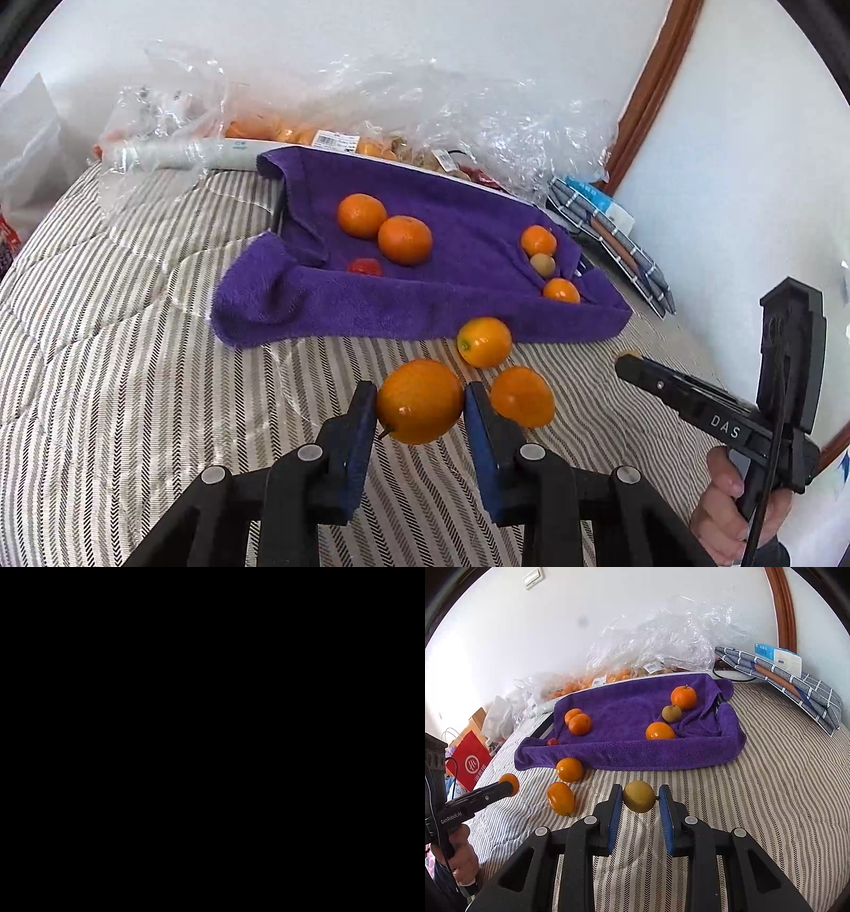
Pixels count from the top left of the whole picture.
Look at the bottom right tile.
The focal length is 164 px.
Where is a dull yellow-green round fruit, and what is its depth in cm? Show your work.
Pixel: (639, 796)
Edges: (627, 784), (651, 808)
Apparent size = √((651 − 627)² + (808 − 784)²) = 34 px
Real size ≈ 2.5 cm
Distance = focal length × real size / apparent size = 164 × 2.5 / 34 = 12.1 cm
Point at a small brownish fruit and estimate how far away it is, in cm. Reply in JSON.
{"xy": [671, 712], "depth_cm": 22.5}
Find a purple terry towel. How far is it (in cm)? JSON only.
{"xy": [638, 753], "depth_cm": 17.3}
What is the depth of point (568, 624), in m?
0.393
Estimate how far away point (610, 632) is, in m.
0.405
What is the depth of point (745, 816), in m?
0.115
